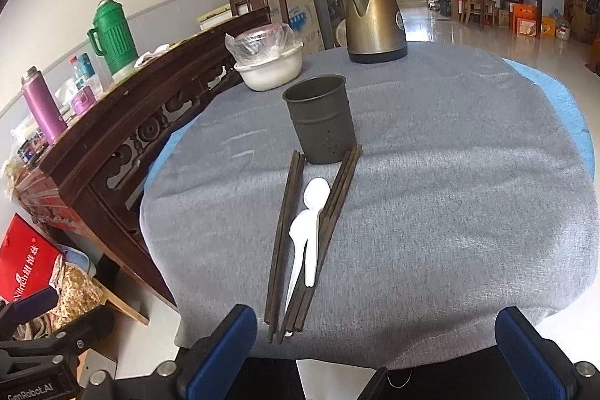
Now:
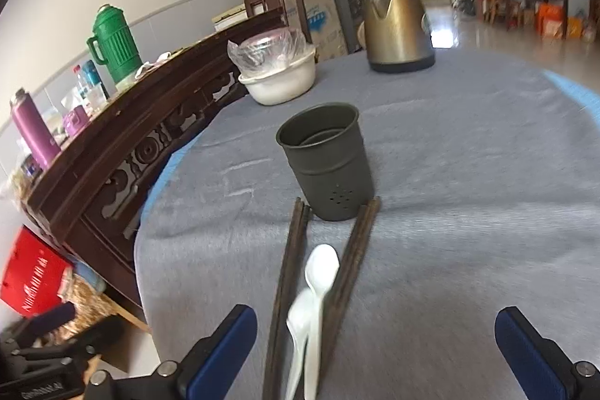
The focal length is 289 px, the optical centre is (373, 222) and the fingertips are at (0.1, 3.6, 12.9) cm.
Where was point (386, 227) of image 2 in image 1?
[366, 165]
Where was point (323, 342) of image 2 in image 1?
[319, 243]
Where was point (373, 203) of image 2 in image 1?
[356, 149]
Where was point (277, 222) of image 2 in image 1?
[278, 169]
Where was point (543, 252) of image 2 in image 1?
[493, 179]
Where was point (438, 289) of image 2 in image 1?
[408, 203]
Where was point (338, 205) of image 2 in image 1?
[328, 150]
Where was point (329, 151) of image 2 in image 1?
[323, 105]
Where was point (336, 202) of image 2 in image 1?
[327, 147]
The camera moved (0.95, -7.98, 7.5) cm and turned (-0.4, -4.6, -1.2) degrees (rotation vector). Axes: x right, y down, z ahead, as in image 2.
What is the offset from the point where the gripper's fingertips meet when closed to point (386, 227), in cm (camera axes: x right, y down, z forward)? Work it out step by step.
Match in image 1: (366, 165)
Lens distortion: small
With the camera's turn undone = (366, 165) rotated by (0.4, 4.6, 1.2) degrees = (390, 163)
Parallax in y = 163 - 227 = -64 px
Pixels from centre = 163 - 222 = -59 px
Depth = (focal length * move down - pixels from centre * move ahead) / parallax = (289 * (-7.98) - (-59) * 7.5) / (-64) = (-2306.22 - (-442.5)) / (-64) = -1863.72 / (-64) = 29.1 cm
Right of the camera = (x - centre x) * depth / focal length = (386 - 373) * 29.1 / 289 = 1.3 cm
Down from the camera = (y - centre y) * depth / focal length = (227 - 222) * 29.1 / 289 = 0.5 cm
Offset = (right, down, depth) - fingertips = (1.3, 0.5, 29.1) - (0.1, 3.6, 12.9) = (1.2, -3.1, 16.2) cm
Would closing now pinch that exact spot? no
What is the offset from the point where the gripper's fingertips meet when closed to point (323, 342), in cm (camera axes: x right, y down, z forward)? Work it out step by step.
Match in image 1: (319, 243)
Lens distortion: too large to triangulate
Depth by eye ~ 22.4 cm
Right of the camera ~ -4.2 cm
Down from the camera ~ 10.0 cm
Offset = (right, down, depth) - fingertips = (-4.2, 10.0, 22.4) - (0.1, 3.6, 12.9) = (-4.3, 6.4, 9.5) cm
Would closing now pinch that exact spot? no
